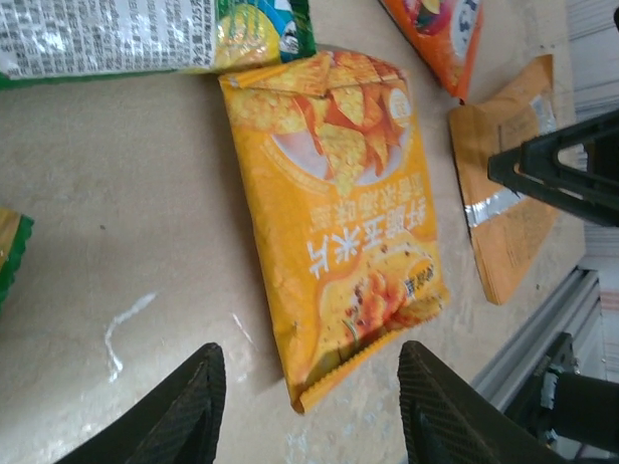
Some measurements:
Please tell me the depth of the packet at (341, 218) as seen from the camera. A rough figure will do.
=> 17 centimeters
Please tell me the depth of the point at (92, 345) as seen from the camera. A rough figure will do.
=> 12 centimeters
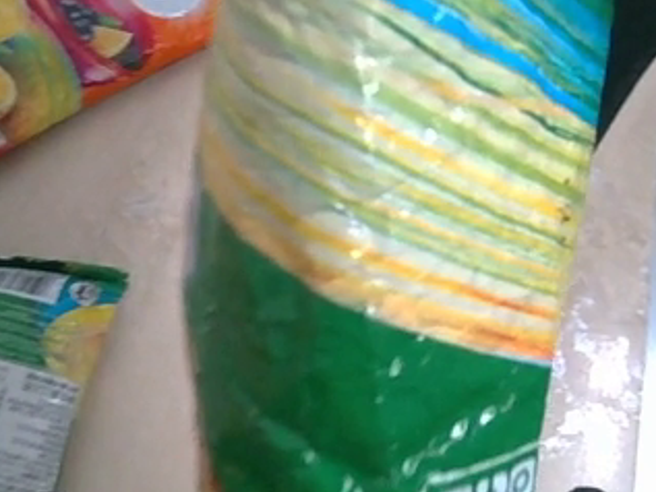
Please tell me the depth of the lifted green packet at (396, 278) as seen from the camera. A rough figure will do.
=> 7 centimeters
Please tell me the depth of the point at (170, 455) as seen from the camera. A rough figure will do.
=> 30 centimeters
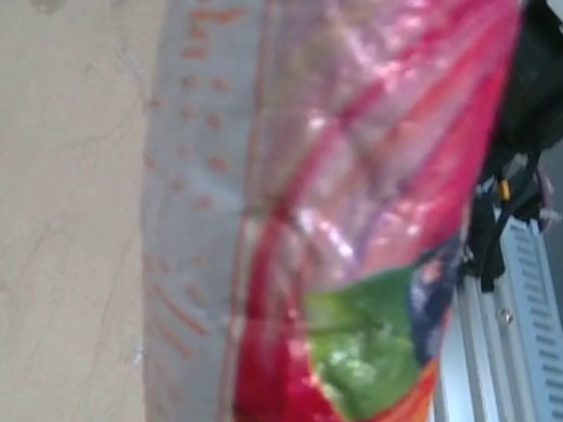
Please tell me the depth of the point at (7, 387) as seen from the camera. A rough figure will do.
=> 29 centimeters
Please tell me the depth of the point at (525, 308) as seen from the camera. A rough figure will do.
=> 47 centimeters
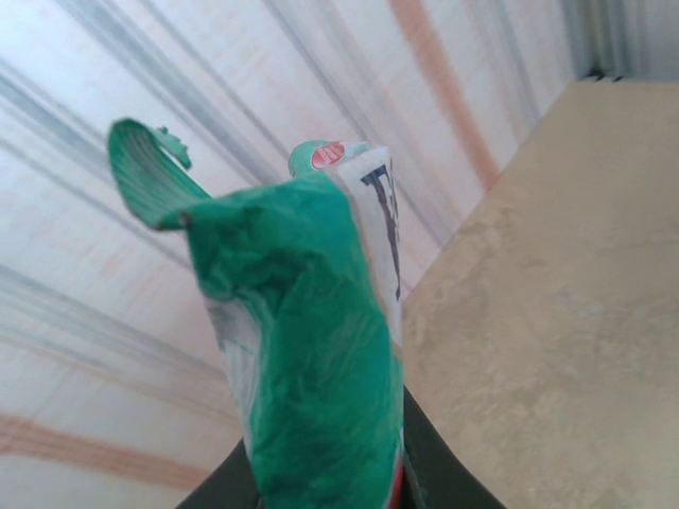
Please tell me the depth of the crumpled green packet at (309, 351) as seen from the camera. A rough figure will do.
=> 6 centimeters
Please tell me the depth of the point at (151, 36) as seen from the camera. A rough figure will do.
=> 35 centimeters
